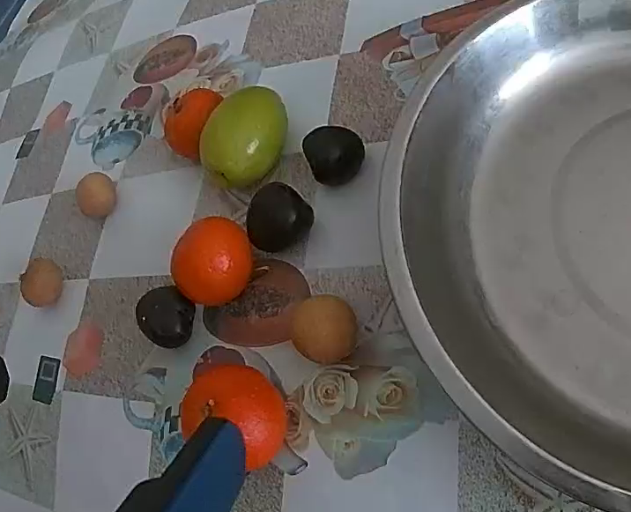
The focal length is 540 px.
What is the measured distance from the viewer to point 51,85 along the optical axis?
1.310 feet

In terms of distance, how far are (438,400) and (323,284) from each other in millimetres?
68

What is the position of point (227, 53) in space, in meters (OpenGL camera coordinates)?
(-0.059, 0.123, -0.317)

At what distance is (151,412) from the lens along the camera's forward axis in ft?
0.751

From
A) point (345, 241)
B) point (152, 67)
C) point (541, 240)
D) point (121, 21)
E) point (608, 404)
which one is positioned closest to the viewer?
point (608, 404)

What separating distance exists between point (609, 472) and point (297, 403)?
118 millimetres

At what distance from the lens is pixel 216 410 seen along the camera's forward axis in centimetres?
18.1

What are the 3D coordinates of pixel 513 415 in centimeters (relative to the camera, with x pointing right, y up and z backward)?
(5.7, -4.8, -14.8)

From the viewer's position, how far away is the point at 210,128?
240 mm

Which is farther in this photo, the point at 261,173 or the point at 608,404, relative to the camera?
the point at 261,173

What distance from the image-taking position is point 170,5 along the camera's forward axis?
0.372 metres

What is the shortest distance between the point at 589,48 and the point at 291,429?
8.30 inches

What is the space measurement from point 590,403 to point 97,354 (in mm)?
226

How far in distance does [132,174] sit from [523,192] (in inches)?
8.54

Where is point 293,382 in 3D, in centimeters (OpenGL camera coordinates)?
(-1.0, -4.9, -21.0)

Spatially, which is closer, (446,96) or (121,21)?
(446,96)

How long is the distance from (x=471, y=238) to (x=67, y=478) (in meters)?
0.224

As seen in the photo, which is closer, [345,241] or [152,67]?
[345,241]

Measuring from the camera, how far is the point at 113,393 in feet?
0.793

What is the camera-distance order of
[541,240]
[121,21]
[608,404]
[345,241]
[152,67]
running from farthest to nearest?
[121,21] > [152,67] > [345,241] > [541,240] > [608,404]

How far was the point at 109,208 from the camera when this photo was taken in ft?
0.955

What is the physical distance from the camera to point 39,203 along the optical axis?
1.099 feet

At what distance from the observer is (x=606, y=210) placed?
0.188m
